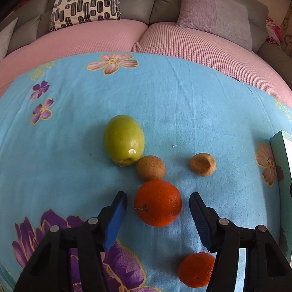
How far should the jaws open to grab the green fruit at (123, 140)?
Around 3.8cm.

What's the distance to the green fruit at (123, 140) from the camera position?
Around 11.2cm.

Give me the depth of the table at (177, 101).
Around 17.2cm.

